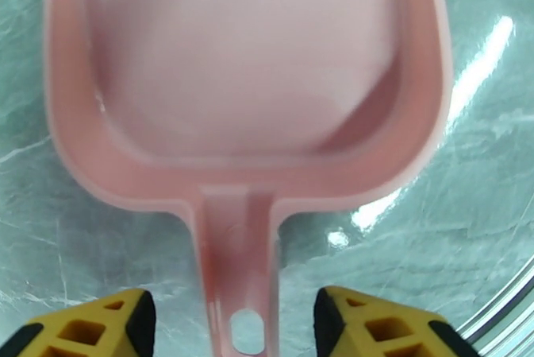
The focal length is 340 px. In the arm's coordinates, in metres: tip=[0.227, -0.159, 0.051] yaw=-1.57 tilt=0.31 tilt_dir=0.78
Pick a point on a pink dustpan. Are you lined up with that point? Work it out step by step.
Pink dustpan: at (245, 48)
Spot straight below the gripper: (257, 264)
Offset right in the image ≈ -0.010 m
Offset up in the image ≈ 0.070 m
Image right, in the arm's axes = (cos(yaw), sin(yaw)) = (cos(-1.57), sin(-1.57)) = (0.001, -1.000)
Image up, in the arm's axes = (-sin(yaw), cos(yaw)) = (1.000, 0.001)
Move = offset right × image right + offset up × image up = -0.010 × (0.001, -1.000) + 0.070 × (1.000, 0.001) = (0.070, 0.010) m
Target = tip + move = (0.227, -0.159) + (0.070, 0.010) = (0.297, -0.149) m
Distance to move = √(0.070² + 0.010²) = 0.071 m
Lined up (within 0.02 m)? 0.071 ≥ 0.02, so no
